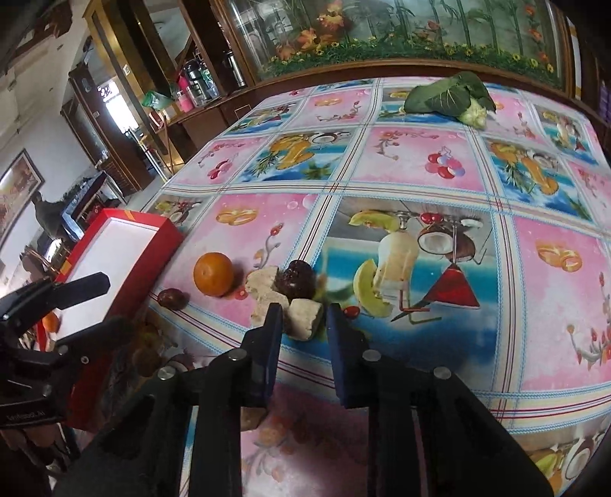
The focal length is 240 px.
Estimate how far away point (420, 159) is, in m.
0.20
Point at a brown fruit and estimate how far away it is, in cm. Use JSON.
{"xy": [213, 271], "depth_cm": 15.3}
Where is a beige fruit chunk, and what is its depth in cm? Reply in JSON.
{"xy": [304, 313], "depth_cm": 12.2}
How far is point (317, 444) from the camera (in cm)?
8.7
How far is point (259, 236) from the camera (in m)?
0.20
